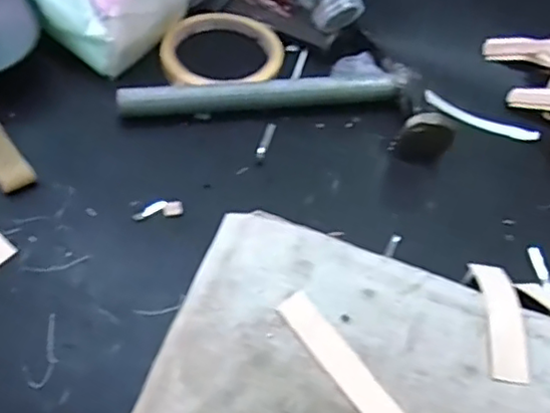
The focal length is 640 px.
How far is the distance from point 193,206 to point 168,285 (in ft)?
0.198

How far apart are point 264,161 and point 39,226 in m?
0.156

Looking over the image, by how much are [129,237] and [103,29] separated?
0.157 meters

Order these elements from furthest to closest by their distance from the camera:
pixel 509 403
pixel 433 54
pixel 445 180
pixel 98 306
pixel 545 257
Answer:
pixel 433 54 > pixel 445 180 > pixel 545 257 > pixel 98 306 > pixel 509 403

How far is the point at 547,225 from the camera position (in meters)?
0.442

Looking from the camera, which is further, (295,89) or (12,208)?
(295,89)

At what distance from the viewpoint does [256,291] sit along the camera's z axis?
13.77 inches

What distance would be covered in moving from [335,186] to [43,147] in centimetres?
20.1

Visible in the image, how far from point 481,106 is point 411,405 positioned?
27.0 centimetres

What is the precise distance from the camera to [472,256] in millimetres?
414

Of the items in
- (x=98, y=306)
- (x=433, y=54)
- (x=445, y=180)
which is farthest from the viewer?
(x=433, y=54)

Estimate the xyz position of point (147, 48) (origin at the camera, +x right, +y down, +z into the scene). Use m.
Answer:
(-0.099, -0.121, 0.493)

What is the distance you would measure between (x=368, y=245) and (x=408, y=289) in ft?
0.179

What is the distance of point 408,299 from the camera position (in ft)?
1.179

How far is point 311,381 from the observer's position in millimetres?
321

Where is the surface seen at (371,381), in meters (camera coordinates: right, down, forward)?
(0.049, 0.088, 0.325)

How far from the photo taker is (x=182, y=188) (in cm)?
42.6

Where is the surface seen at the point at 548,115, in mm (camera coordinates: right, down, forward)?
(209, -70, 502)

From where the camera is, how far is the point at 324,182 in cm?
44.3

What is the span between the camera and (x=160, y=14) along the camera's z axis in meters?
0.486

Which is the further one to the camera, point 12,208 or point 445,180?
point 445,180

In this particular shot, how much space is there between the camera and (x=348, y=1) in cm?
51.8

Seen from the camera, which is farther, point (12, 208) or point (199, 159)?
point (199, 159)
